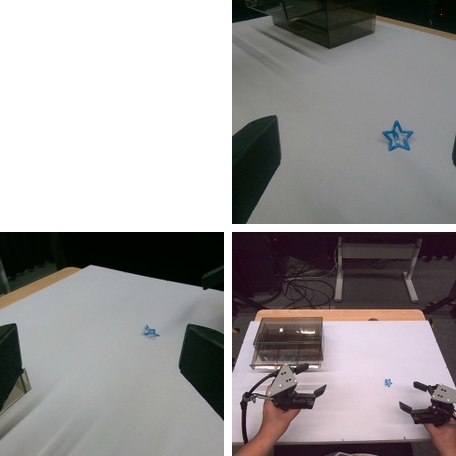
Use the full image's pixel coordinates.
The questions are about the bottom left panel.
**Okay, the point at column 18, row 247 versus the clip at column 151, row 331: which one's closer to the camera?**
The clip at column 151, row 331.

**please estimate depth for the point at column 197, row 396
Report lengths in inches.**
Approx. 11.0 in.

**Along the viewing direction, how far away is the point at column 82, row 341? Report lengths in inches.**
Approx. 14.3 in.

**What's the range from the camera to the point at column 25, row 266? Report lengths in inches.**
Approx. 91.0 in.

